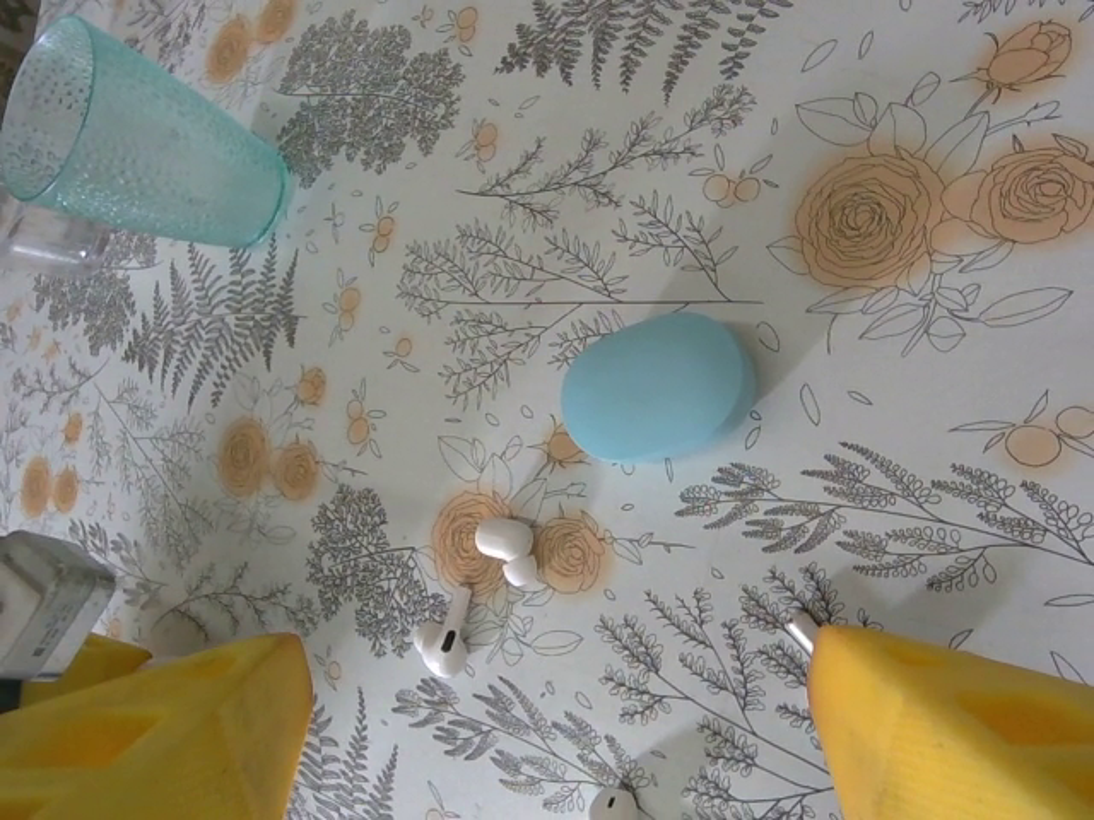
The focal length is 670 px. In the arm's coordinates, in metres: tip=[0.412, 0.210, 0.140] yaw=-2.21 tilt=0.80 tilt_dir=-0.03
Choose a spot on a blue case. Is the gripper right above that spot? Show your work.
Blue case: at (658, 388)
Going straight down, the gripper lands at: (769, 595)
Offset right in the picture: about -0.021 m
Offset up in the picture: about 0.060 m
Picture right, in the arm's axes = (cos(yaw), sin(yaw)) = (cos(-2.21), sin(-2.21)) = (-0.597, -0.803)
Picture up, in the arm's axes = (-sin(yaw), cos(yaw)) = (0.803, -0.597)
Move = offset right * picture right + offset up * picture up = -0.021 * (-0.597, -0.803) + 0.060 * (0.803, -0.597) = (0.061, -0.019) m
Target = tip + move = (0.412, 0.210) + (0.061, -0.019) = (0.473, 0.191) m
Distance to move = sqrt(0.061^2 + (-0.019)^2) = 0.064 m
Lined up (within 0.02 m)? 0.064 >= 0.02, so no
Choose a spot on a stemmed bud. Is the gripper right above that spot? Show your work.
Stemmed bud: at (440, 650)
Going straight down, the gripper lands at: (769, 595)
Offset right in the picture: about -0.112 m
Offset up in the picture: about -0.021 m
Picture right, in the arm's axes = (cos(yaw), sin(yaw)) = (cos(-2.21), sin(-2.21)) = (-0.597, -0.803)
Picture up, in the arm's axes = (-sin(yaw), cos(yaw)) = (0.803, -0.597)
Move = offset right * picture right + offset up * picture up = -0.112 * (-0.597, -0.803) + (-0.021) * (0.803, -0.597) = (0.050, 0.102) m
Target = tip + move = (0.412, 0.210) + (0.050, 0.102) = (0.462, 0.312) m
Distance to move = sqrt(0.050^2 + 0.102^2) = 0.114 m
Lined up (within 0.02 m)? 0.114 >= 0.02, so no
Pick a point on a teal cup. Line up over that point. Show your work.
Teal cup: at (137, 137)
Going straight down, the gripper lands at: (769, 595)
Offset right in the picture: about -0.211 m
Offset up in the picture: about 0.176 m
Picture right, in the arm's axes = (cos(yaw), sin(yaw)) = (cos(-2.21), sin(-2.21)) = (-0.597, -0.803)
Picture up, in the arm's axes = (-sin(yaw), cos(yaw)) = (0.803, -0.597)
Move = offset right * picture right + offset up * picture up = -0.211 * (-0.597, -0.803) + 0.176 * (0.803, -0.597) = (0.267, 0.064) m
Target = tip + move = (0.412, 0.210) + (0.267, 0.064) = (0.679, 0.274) m
Distance to move = sqrt(0.267^2 + 0.064^2) = 0.275 m
Lined up before the move (within 0.02 m)? 0.275 >= 0.02, so no
